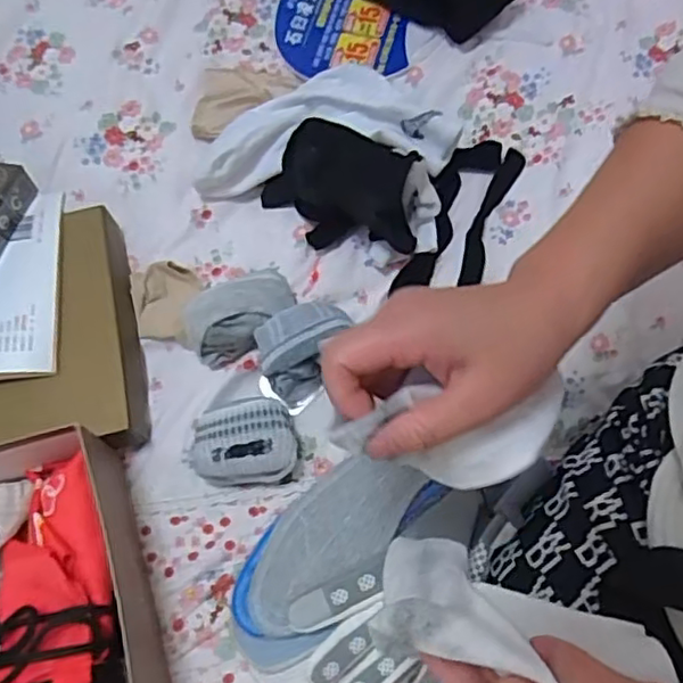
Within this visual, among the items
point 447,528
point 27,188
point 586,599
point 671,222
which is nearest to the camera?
point 671,222

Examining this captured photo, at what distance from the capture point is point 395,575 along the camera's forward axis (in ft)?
1.30

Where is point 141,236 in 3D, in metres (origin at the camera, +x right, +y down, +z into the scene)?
(-0.185, -0.097, 0.642)

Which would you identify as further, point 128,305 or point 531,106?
point 531,106

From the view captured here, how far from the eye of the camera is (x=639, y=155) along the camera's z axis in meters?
0.36

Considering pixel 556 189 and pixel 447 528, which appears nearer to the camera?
pixel 447 528

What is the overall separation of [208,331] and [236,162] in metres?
0.16

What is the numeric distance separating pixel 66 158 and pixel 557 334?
0.52m

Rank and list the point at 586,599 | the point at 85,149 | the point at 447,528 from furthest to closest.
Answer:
the point at 85,149, the point at 447,528, the point at 586,599

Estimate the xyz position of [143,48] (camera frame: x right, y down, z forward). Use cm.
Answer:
(-19.5, -28.9, 68.4)

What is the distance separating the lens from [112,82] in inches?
26.46

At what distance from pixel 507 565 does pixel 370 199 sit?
11.82 inches

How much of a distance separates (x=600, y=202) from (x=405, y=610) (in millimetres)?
227

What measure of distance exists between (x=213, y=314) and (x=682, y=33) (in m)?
0.53

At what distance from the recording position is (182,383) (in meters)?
0.58

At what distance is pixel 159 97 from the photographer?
669 mm

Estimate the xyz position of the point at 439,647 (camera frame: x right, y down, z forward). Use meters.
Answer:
(0.042, 0.132, 0.299)

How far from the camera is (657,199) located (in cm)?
34.6

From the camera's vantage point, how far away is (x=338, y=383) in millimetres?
312

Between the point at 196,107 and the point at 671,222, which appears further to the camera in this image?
the point at 196,107

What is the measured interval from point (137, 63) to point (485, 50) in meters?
0.34

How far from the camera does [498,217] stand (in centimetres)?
62.2

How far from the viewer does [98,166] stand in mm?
645
